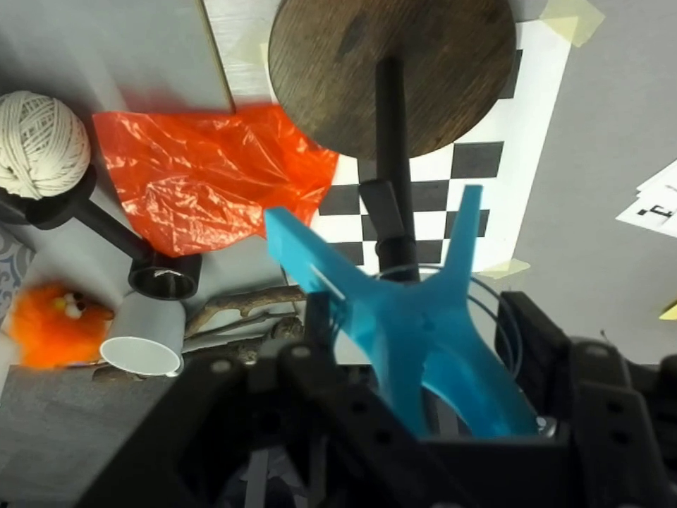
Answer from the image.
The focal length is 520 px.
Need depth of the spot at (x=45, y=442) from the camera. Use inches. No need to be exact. 134 inches
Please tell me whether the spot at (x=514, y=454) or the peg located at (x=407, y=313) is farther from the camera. the peg located at (x=407, y=313)
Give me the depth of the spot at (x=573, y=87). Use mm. 389 millimetres
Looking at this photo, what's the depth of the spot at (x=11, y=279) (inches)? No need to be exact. 20 inches
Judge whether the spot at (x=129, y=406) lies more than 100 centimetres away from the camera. yes
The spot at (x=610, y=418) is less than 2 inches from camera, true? no
